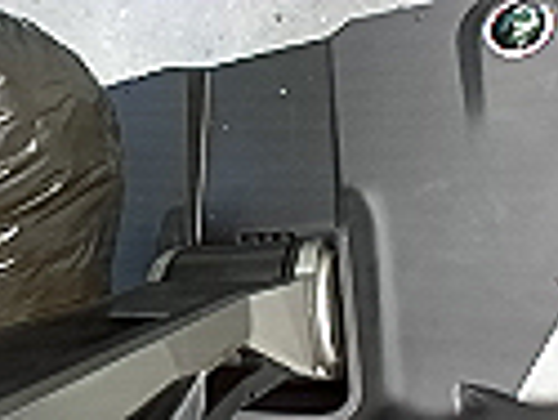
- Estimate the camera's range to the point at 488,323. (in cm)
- Roughly 37.9cm.
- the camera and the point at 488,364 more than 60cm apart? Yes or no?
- No
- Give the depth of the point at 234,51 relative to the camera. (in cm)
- The camera is 73.1cm from the point at 234,51.
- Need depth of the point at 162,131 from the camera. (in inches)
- The camera is 20.5in from the point at 162,131.
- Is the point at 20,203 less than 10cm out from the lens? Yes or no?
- No
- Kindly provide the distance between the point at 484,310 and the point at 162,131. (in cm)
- Roughly 41.9cm in a straight line.
